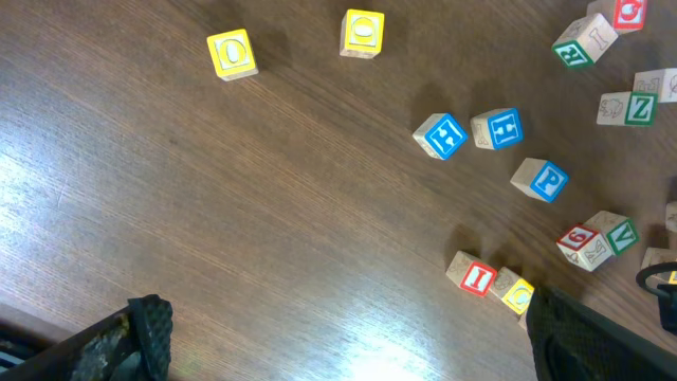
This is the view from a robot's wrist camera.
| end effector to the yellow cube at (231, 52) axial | 0.212 m |
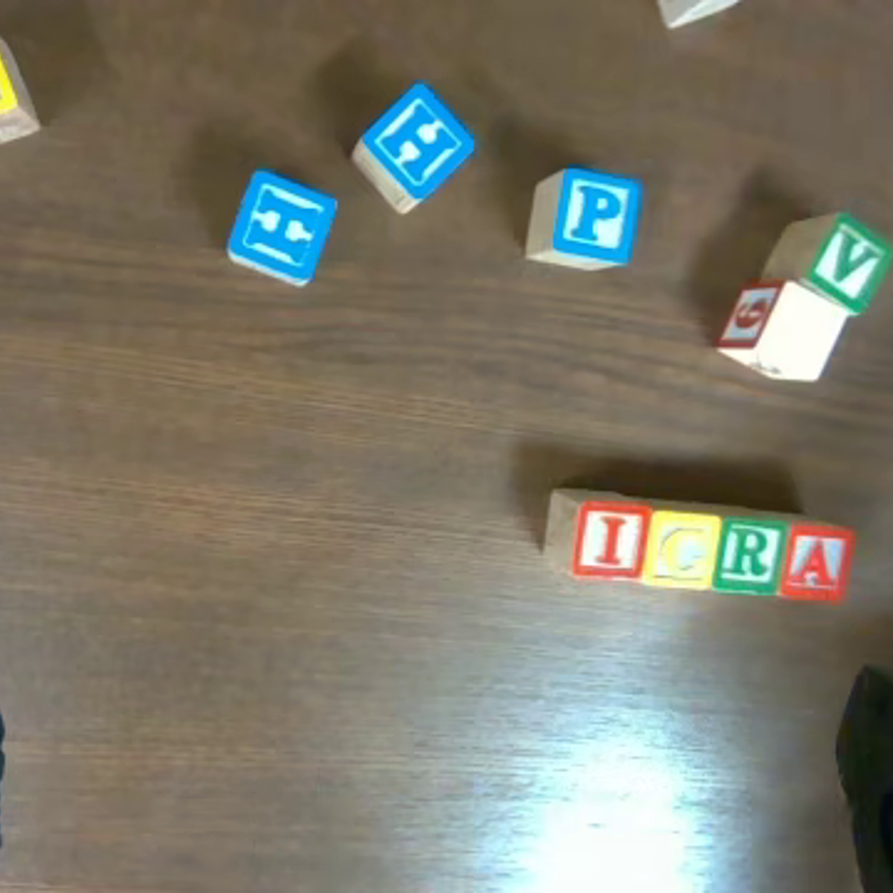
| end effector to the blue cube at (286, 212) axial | 0.211 m |
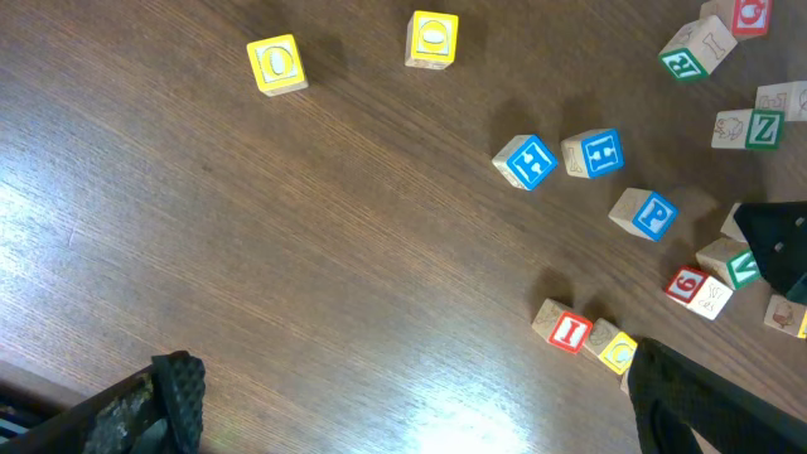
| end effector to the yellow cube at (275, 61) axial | 0.212 m |
